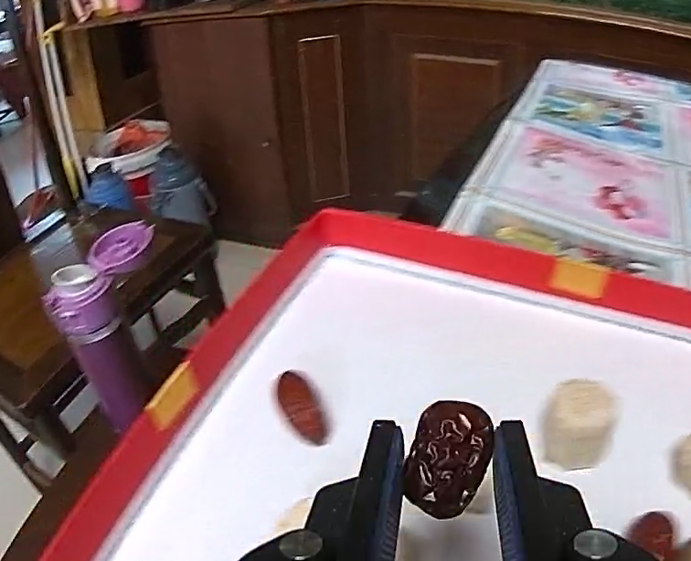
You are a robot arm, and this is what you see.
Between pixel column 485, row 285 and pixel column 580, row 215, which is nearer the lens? pixel column 485, row 285
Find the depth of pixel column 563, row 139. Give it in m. 0.439 m
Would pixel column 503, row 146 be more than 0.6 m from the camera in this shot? no
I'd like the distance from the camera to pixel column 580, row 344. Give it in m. 0.242 m
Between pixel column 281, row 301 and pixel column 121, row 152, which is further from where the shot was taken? pixel column 121, row 152
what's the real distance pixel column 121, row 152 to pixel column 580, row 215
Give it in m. 1.619 m
